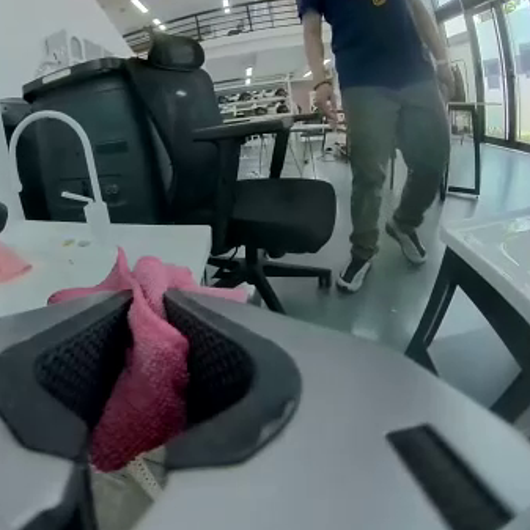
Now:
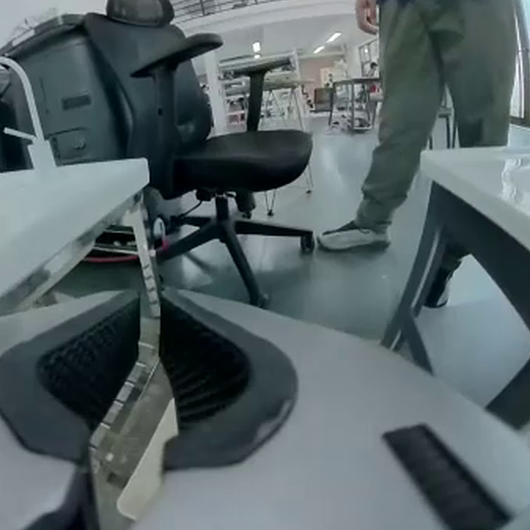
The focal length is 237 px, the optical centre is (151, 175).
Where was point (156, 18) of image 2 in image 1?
[188, 63]
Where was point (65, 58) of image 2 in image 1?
[101, 102]
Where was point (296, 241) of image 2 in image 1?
[314, 280]
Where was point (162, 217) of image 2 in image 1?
hidden
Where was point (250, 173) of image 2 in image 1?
[301, 238]
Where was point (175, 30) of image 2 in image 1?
[203, 75]
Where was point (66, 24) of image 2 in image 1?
[105, 67]
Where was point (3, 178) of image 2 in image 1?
[36, 227]
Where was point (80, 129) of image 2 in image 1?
[115, 176]
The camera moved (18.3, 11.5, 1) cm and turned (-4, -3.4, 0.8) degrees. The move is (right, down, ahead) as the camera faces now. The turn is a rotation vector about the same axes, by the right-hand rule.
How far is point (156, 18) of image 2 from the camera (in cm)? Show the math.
Match in image 1: (188, 63)
Lens distortion: too large to triangulate
Estimated depth ~ 88.2 cm
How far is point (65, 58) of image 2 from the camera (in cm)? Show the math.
Match in image 1: (101, 102)
Lens distortion: too large to triangulate
Estimated depth ~ 80.1 cm
